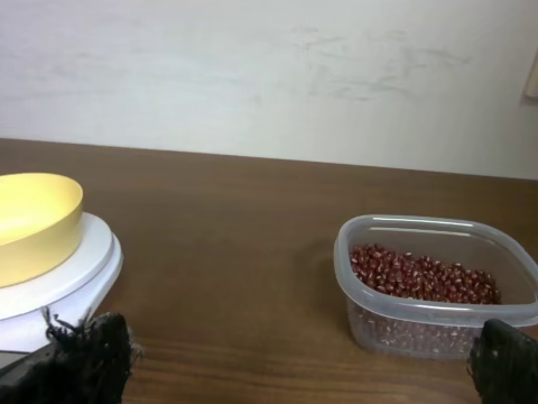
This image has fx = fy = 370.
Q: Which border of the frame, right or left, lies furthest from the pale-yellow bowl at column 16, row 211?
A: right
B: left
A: A: right
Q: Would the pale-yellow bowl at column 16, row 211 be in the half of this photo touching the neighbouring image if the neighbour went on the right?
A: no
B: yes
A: A: no
